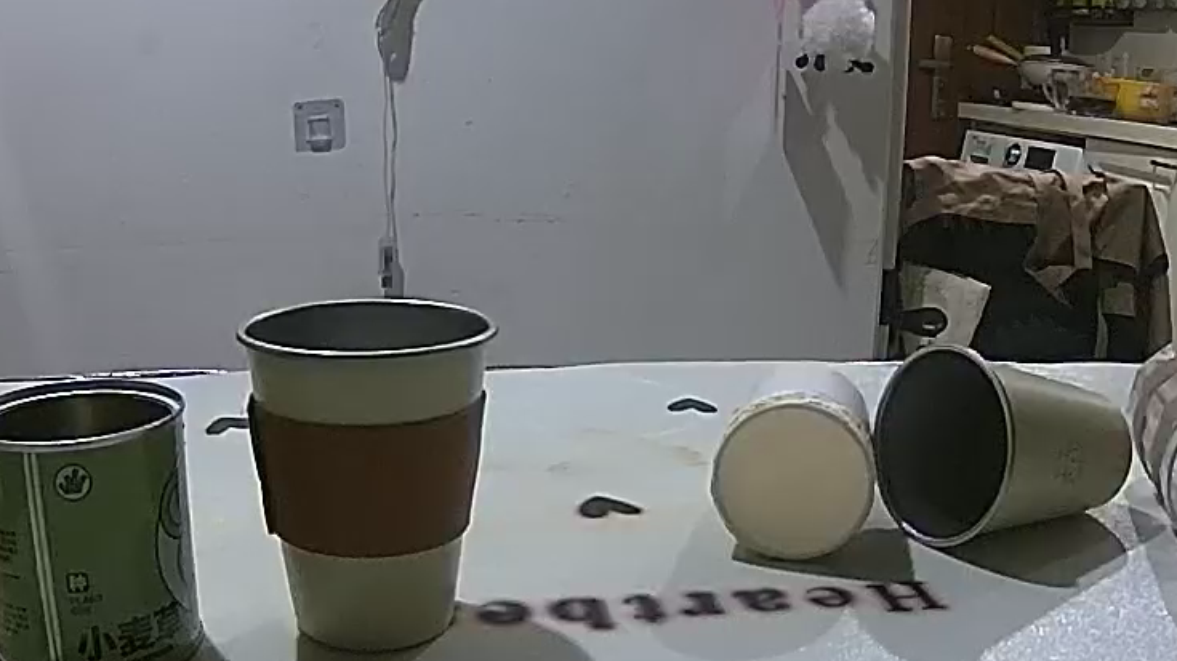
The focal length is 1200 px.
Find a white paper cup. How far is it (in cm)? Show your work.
Pixel: (796, 453)
Opposite edges: (715, 462), (873, 462)
Size in the image = 873 − 715 = 158 px
True size ≈ 6.2 cm
Distance = focal length × true size / size in the image = 1200 × 6.2 / 158 = 47.1 cm
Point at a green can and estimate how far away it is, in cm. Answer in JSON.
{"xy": [76, 468], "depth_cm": 33.2}
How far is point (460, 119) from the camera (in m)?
1.283
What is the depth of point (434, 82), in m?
1.266
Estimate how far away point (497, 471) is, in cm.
57.1
